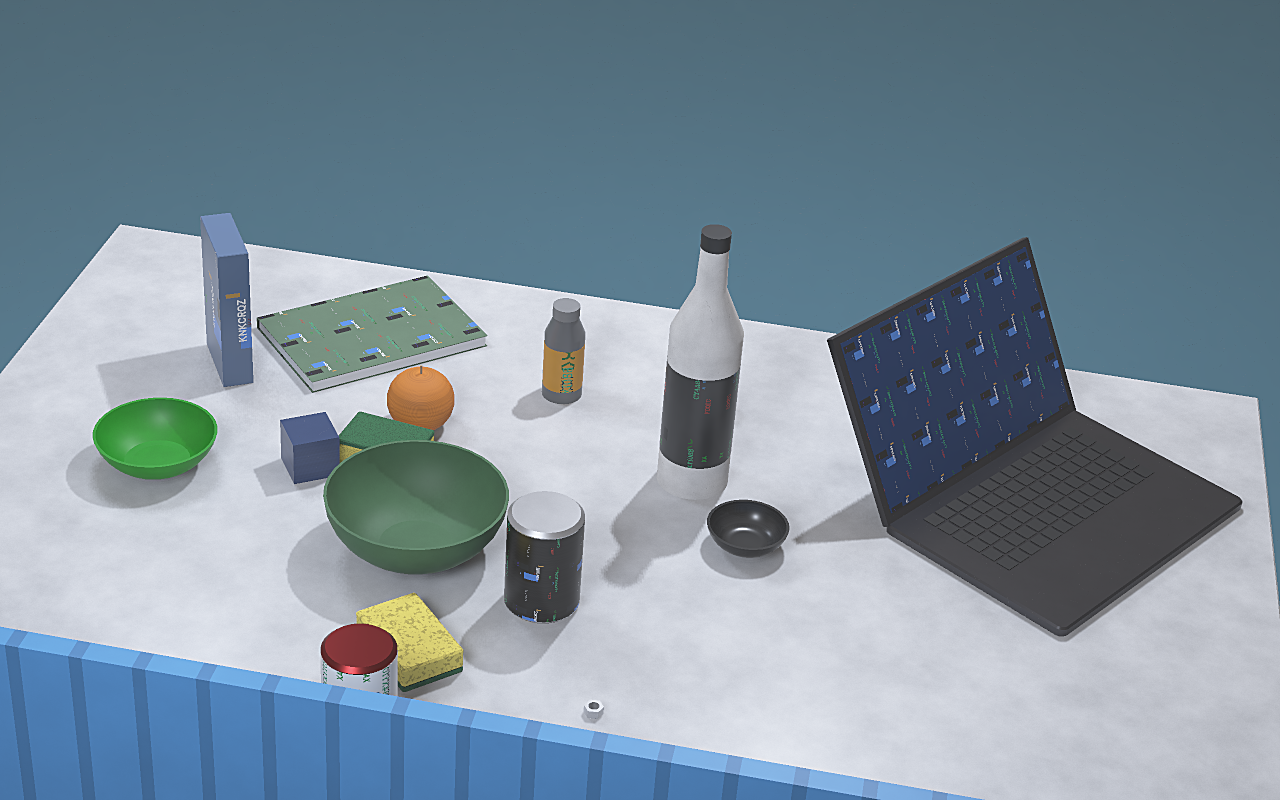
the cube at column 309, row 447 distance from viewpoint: 2.23 m
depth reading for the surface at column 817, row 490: 2.30 m
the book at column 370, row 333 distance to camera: 2.47 m
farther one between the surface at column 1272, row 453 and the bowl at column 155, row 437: The surface at column 1272, row 453
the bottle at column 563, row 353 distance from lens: 2.36 m
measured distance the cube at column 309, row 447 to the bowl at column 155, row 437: 0.18 m
